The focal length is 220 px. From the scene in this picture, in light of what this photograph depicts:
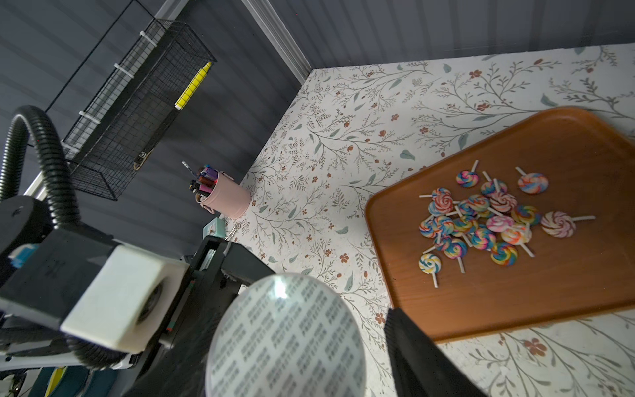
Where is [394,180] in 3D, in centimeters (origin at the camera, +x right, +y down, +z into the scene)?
(15.8, -2.5, 40.5)

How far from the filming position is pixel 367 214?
1.304 ft

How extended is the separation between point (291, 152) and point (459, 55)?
422mm

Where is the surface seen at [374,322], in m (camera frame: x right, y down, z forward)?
(0.099, 0.174, 0.326)

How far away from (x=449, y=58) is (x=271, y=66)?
1.686 feet

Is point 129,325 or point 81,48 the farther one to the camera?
point 81,48

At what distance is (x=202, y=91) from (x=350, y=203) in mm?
517

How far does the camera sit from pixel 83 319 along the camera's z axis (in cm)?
7.4

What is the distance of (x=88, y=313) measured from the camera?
7.5 cm

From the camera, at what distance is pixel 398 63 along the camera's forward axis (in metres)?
0.52

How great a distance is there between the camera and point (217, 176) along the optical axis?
58.2 cm

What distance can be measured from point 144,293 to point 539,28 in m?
0.55

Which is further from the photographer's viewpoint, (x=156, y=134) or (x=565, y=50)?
(x=156, y=134)

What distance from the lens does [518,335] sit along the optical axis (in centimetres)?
24.0

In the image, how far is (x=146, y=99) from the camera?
0.53 m

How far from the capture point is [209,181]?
0.57m

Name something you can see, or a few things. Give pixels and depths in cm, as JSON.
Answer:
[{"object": "brown tray", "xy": [516, 302], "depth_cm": 24.9}]

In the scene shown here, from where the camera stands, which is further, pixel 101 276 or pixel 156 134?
pixel 156 134
